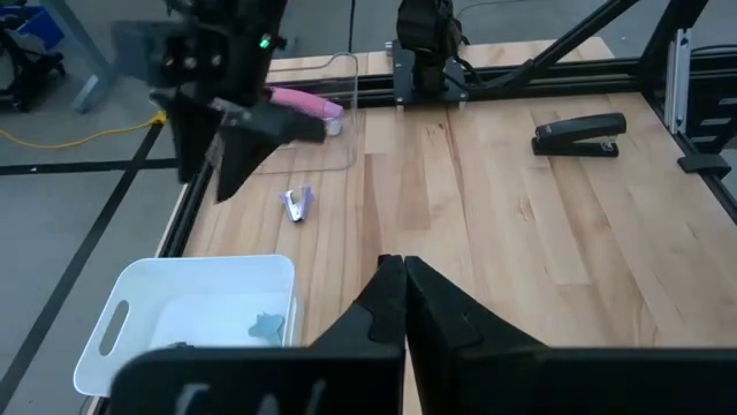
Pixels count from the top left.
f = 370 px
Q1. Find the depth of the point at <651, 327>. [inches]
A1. about 15.7 inches

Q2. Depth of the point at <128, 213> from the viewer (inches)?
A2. about 67.7 inches

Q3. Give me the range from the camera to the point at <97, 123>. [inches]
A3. about 86.2 inches

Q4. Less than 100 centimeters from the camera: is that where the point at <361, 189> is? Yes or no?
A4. yes

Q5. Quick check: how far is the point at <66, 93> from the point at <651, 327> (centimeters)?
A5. about 319.4 centimeters

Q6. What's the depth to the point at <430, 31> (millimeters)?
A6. about 550 millimeters

